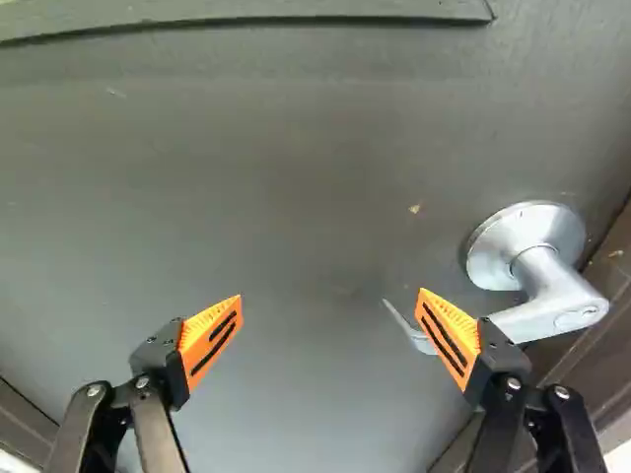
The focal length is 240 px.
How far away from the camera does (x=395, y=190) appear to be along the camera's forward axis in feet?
0.609

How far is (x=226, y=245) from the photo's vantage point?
0.736ft

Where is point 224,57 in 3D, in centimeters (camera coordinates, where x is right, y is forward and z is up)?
(-6.4, 15.1, 12.3)

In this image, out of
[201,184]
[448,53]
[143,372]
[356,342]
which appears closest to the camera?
[143,372]

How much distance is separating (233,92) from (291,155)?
56 mm

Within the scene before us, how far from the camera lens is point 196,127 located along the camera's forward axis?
17.4cm

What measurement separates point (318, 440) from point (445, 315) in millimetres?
417

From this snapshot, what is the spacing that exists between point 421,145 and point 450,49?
0.180 feet

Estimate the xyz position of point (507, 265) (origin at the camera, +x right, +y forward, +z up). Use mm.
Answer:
(153, 194, -15)

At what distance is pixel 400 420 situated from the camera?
1.191 feet

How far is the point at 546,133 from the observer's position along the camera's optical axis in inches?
6.22

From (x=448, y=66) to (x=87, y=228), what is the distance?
33.6 centimetres

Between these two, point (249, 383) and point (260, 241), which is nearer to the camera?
point (260, 241)

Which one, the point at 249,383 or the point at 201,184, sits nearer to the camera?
the point at 201,184

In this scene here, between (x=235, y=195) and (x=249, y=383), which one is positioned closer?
(x=235, y=195)

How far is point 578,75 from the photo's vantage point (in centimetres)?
14.0

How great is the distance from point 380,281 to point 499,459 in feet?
0.521

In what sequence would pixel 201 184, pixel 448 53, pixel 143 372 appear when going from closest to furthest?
pixel 143 372, pixel 448 53, pixel 201 184

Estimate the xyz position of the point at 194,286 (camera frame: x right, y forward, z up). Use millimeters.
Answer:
(-140, 254, -42)

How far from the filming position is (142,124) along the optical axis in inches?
6.94

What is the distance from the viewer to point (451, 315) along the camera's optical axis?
14.5 centimetres

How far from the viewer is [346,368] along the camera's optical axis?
0.998ft

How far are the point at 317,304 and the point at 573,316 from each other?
0.197m
